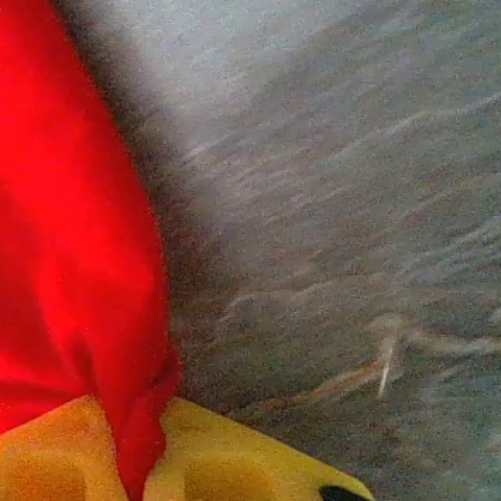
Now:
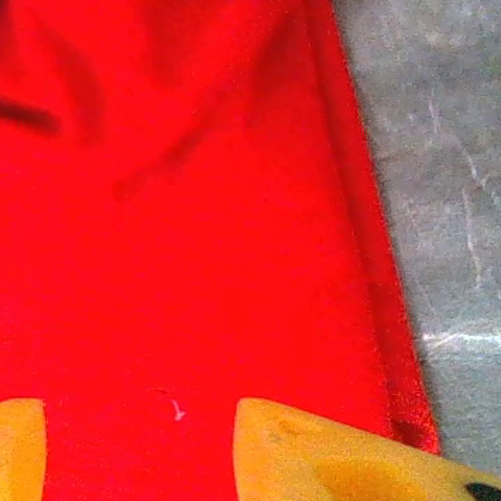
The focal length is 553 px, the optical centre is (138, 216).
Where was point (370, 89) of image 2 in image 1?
moved
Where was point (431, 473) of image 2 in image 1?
on the gripper
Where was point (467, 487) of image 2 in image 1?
on the gripper
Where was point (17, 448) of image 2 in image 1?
on the gripper
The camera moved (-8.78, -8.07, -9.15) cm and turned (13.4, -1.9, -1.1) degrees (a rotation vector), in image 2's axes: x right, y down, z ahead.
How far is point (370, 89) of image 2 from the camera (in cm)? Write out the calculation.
Same point in image 1: it moved, so can't triangulate
Estimated depth ≈ 13.4 cm
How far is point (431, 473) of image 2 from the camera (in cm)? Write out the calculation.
Same point in image 1: it moves with the camera, so can't triangulate
Estimated depth ≈ 6.6 cm
